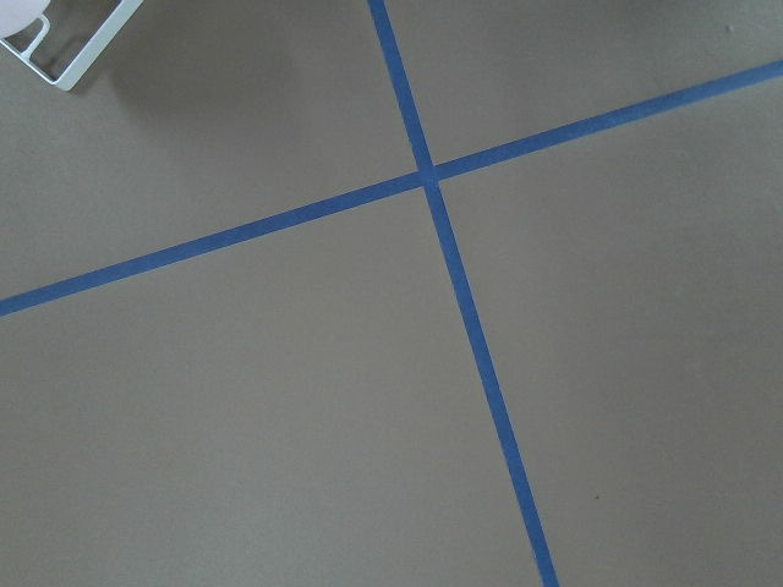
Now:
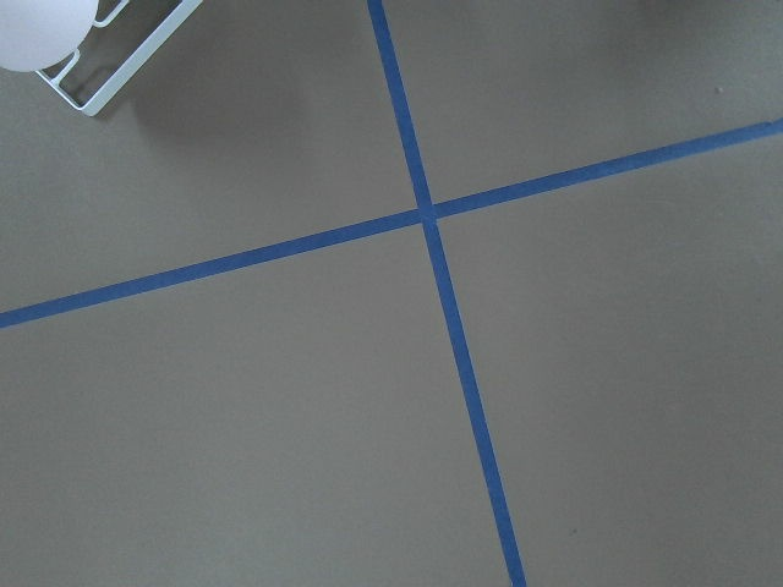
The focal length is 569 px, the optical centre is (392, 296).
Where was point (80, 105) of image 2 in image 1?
[53, 79]
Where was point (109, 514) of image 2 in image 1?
[114, 507]
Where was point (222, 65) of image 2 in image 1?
[202, 28]
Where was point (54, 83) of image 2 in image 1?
[24, 57]
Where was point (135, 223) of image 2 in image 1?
[120, 202]
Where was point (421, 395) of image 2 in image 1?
[432, 367]
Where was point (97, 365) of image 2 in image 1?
[91, 353]
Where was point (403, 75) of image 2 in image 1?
[395, 29]
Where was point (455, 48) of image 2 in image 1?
out of view
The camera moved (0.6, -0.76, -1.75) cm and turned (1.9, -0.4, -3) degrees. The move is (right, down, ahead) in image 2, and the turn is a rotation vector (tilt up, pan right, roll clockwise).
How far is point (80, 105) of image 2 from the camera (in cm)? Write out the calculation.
Match in image 1: (53, 79)
Lens distortion: small
Without the rotation = (53, 79) rotated by (-1.9, 0.4, 3) degrees = (74, 84)
Shift in y = 84 - 105 = -21 px
Pixels from centre = 84 - 296 = -212 px
Depth = (focal length × move down - pixels from centre × move ahead) / shift = (569 × (-0.76) - (-212) × (-1.75)) / (-21) = (-432.44 - 371) / (-21) = -803.44 / (-21) = 38.3 cm
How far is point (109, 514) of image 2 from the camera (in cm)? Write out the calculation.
Match in image 1: (114, 507)
Lens distortion: small
Without the rotation = (114, 507) rotated by (-1.9, 0.4, 3) degrees = (104, 513)
Shift in x = 104 - 109 = -5 px, too small to triangulate
Estimated depth ≈ 38.3 cm
